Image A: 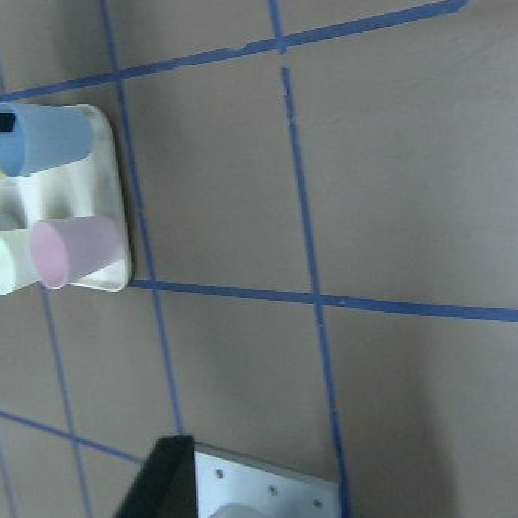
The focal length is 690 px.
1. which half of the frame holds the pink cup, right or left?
left
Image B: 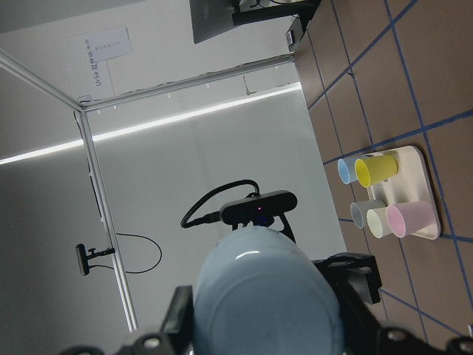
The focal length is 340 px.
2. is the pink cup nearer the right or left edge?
right
